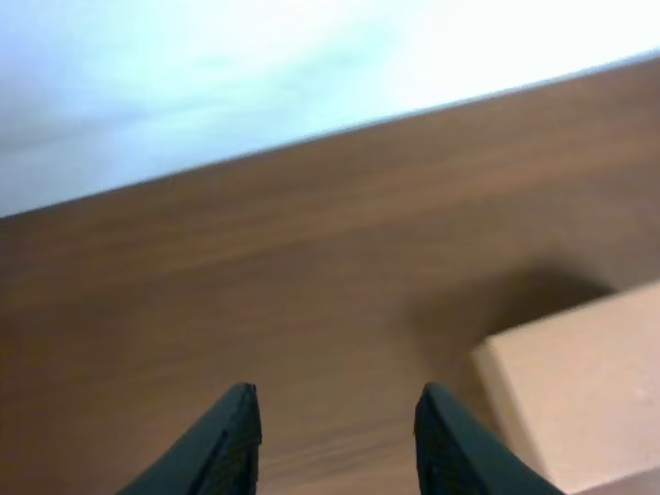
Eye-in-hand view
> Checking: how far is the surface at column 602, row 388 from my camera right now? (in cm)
36.9 cm.
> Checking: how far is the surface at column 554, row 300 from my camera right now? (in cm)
50.3 cm.
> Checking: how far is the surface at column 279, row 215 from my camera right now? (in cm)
59.8 cm.
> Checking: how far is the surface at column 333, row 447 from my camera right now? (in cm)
47.9 cm.
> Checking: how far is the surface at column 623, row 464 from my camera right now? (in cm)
34.5 cm.
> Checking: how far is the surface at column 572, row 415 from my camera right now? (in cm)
36.5 cm.
